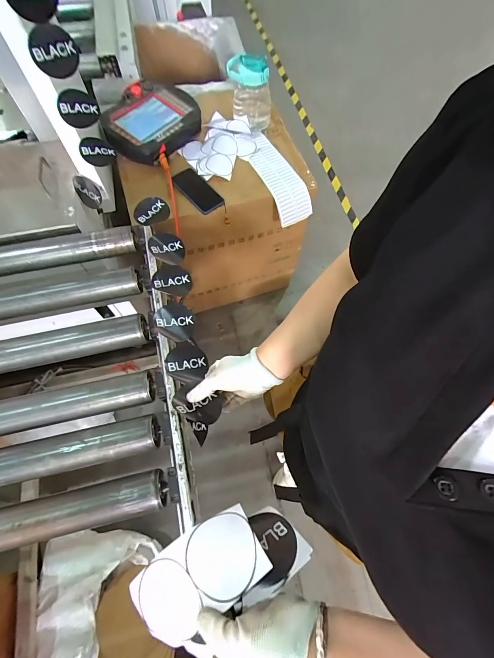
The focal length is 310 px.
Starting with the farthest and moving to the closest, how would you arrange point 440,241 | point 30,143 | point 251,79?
1. point 251,79
2. point 30,143
3. point 440,241

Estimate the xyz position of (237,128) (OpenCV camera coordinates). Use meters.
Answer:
(-0.031, -0.629, 0.967)

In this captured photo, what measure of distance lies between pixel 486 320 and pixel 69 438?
557 millimetres

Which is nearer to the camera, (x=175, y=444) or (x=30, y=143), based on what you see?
(x=175, y=444)

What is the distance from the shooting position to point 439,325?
0.159 meters

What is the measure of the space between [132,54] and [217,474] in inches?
55.35

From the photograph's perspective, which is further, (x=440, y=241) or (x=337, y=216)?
(x=337, y=216)

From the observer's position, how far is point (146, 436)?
494 millimetres

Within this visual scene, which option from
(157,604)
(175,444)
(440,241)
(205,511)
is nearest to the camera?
(440,241)

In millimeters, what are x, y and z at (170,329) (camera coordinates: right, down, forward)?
(-140, 1, 564)

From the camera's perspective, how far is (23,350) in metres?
0.549

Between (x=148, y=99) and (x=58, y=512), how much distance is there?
3.505 ft

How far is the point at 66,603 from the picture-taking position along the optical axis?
897mm

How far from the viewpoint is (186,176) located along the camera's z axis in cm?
86.6

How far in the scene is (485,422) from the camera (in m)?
0.152

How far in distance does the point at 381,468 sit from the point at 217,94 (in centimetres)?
142.9

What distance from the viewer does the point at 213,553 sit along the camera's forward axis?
0.337m

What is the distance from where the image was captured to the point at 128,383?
53.1 centimetres

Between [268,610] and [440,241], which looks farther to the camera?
[268,610]

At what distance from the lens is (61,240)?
25.54 inches

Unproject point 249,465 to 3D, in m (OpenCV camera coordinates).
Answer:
(0.008, 0.503, 1.136)

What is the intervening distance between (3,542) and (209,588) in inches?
12.95

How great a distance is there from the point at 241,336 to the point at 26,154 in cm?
89.3
